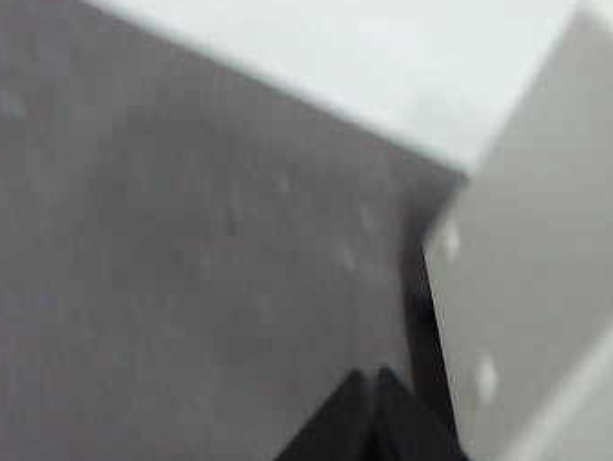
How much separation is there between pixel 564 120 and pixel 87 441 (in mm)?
253

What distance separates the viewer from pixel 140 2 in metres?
0.707

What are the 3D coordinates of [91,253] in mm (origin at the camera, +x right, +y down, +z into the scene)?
(-103, 11, 407)

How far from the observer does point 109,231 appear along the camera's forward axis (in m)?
0.430

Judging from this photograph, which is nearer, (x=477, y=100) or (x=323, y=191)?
(x=323, y=191)

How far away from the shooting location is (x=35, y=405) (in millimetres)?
313

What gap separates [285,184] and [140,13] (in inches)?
9.53

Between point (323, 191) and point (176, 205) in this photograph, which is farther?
point (323, 191)

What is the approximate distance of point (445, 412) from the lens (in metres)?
0.424

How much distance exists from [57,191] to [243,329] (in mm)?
123

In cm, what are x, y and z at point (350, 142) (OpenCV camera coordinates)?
(3.8, -7.6, 70.4)

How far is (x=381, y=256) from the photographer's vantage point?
1.785ft

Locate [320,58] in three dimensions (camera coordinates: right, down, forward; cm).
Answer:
(1.2, -15.2, 72.3)

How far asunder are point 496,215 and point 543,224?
5.8 cm

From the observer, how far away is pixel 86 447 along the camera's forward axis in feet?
1.009

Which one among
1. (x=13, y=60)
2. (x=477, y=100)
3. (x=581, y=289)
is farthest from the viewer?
(x=477, y=100)

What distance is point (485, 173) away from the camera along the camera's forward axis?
0.462 meters

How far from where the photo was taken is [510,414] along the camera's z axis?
0.321 m

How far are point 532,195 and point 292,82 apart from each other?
0.385 meters

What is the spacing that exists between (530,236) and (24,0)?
1.476 ft

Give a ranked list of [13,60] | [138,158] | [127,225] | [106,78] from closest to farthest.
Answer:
1. [127,225]
2. [138,158]
3. [13,60]
4. [106,78]

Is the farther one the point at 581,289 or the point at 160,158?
the point at 160,158

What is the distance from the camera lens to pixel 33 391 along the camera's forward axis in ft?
1.046
